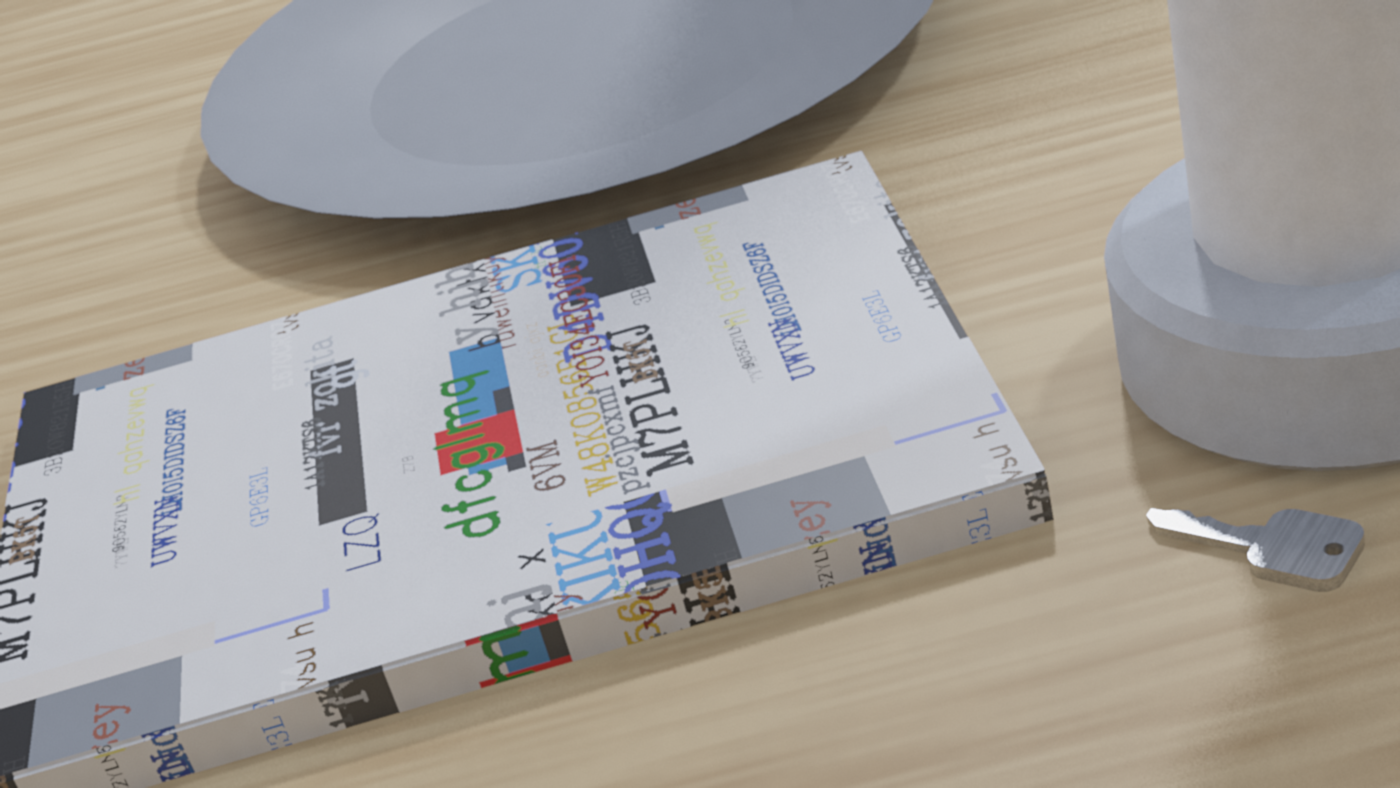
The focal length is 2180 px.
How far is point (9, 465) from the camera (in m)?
0.564
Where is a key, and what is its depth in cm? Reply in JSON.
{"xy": [1277, 544], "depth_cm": 42.5}
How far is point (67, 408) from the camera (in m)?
0.556
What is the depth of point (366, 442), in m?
0.511
